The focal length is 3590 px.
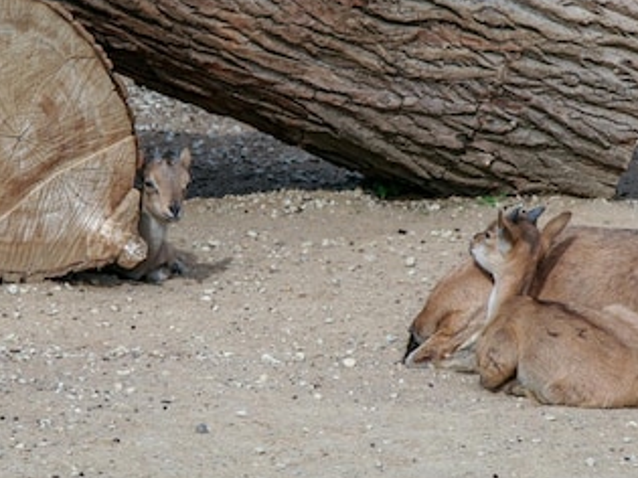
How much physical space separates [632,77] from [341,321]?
3649mm

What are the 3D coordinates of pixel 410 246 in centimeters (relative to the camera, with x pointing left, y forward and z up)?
(-48, 1903, -4)

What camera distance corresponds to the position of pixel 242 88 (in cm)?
1928

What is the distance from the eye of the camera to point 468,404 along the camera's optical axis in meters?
14.2

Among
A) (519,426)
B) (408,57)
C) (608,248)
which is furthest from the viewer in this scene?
(408,57)

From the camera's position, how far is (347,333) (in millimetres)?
16162

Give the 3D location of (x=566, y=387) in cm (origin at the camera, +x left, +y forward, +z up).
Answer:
(-97, 1409, -58)

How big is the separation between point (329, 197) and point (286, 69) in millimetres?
1977

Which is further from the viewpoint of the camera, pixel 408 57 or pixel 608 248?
pixel 408 57

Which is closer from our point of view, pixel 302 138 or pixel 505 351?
pixel 505 351

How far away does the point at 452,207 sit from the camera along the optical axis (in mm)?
20355

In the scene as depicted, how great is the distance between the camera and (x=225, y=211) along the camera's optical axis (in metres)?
20.6

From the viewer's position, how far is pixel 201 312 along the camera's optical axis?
16806 millimetres

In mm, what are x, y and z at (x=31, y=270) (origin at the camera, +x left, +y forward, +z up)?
(1367, 17058, -149)

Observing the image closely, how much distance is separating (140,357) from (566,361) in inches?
80.4

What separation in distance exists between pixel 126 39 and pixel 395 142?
5.61 feet

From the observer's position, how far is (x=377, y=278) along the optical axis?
17955 mm

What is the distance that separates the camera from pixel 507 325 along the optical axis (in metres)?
14.5

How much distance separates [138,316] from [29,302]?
0.51m

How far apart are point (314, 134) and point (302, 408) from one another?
235 inches

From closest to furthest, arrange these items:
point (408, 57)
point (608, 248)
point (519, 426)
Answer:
point (519, 426) → point (608, 248) → point (408, 57)

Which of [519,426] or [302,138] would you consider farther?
[302,138]

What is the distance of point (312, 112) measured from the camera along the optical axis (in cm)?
1943
